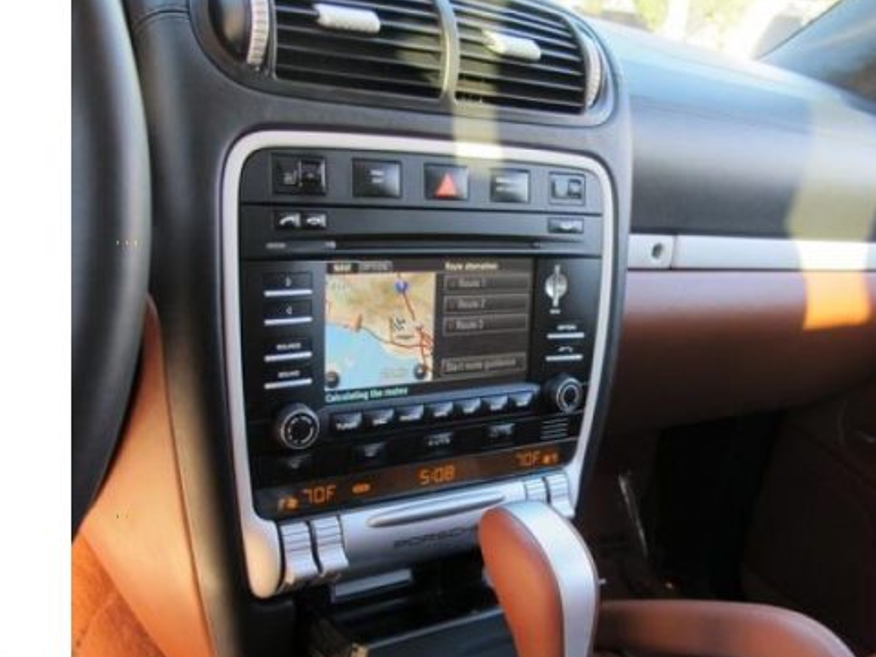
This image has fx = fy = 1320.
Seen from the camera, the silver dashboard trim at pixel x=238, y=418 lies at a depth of 60.6 centimetres.
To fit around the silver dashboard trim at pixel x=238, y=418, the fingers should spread 23.7 centimetres.
